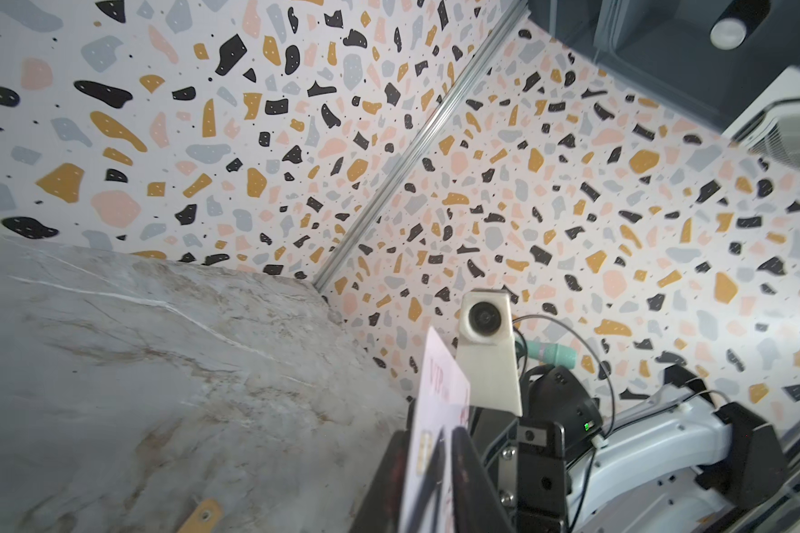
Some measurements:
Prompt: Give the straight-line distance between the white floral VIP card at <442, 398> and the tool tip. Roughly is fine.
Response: I estimate 2 centimeters.

